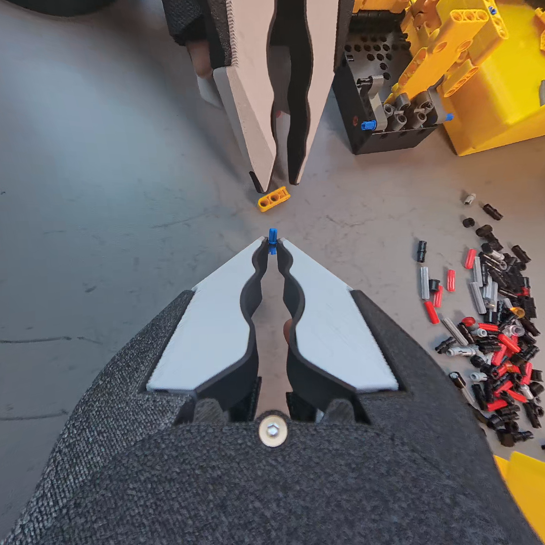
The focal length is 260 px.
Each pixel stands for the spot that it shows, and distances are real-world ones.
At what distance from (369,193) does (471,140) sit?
80mm

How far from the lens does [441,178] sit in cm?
20.6

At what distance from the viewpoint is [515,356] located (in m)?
0.18

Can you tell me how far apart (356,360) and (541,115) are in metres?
0.20

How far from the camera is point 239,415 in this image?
0.492 ft

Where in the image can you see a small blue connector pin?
(272, 236)

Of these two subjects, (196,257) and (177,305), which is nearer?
(177,305)

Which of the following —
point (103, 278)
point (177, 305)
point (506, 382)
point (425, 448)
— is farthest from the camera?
point (506, 382)

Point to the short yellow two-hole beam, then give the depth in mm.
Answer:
(273, 198), 173 mm

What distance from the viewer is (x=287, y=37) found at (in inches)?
5.23

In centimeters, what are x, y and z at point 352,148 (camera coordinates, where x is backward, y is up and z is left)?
(-19.2, 9.5, -6.1)

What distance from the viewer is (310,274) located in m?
0.10

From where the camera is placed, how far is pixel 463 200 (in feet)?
0.68

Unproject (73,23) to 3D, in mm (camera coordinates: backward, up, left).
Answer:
(-167, 166, 133)

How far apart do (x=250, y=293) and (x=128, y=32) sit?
0.21 meters

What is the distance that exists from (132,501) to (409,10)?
0.970ft

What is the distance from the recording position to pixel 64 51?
163 millimetres

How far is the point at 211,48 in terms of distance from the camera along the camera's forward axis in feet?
0.35

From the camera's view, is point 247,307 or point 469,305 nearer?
point 247,307
